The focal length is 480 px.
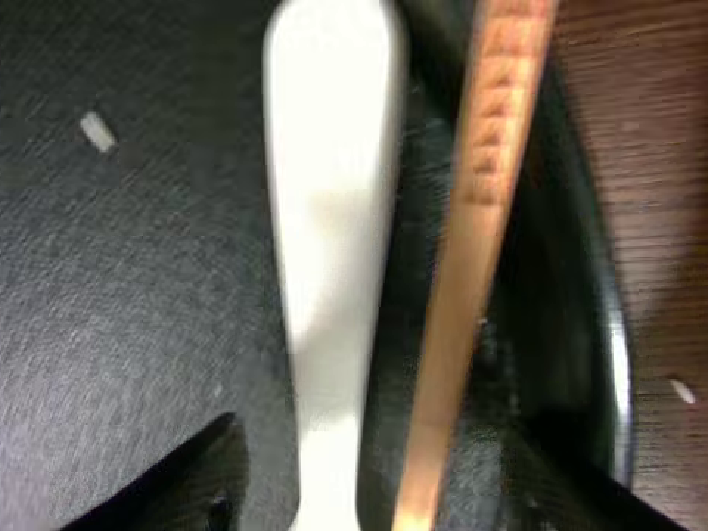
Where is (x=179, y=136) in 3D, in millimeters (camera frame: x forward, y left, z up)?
(94, 34, 25)

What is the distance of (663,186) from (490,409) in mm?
57

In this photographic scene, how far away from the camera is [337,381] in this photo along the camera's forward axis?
4.06 inches

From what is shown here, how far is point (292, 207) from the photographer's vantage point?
0.092 meters

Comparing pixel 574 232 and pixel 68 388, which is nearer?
pixel 574 232

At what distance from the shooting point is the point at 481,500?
0.110 metres

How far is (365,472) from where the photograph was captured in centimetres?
11.4

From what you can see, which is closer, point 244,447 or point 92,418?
point 244,447

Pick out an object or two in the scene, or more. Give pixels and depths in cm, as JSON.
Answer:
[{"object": "large round black tray", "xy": [83, 266], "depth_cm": 10.6}, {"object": "white fork", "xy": [332, 252], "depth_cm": 9.4}, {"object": "wooden chopstick", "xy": [487, 221], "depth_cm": 7.4}]

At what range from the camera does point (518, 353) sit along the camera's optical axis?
9.9 cm

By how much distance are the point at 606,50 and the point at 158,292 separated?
3.91 inches

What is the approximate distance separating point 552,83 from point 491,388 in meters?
0.062

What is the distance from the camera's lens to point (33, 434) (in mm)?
124

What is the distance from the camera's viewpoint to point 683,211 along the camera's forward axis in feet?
0.281

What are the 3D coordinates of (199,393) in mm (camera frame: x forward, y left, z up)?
(112, 36, -30)

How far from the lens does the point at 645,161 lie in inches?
3.31

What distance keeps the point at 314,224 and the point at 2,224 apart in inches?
2.75
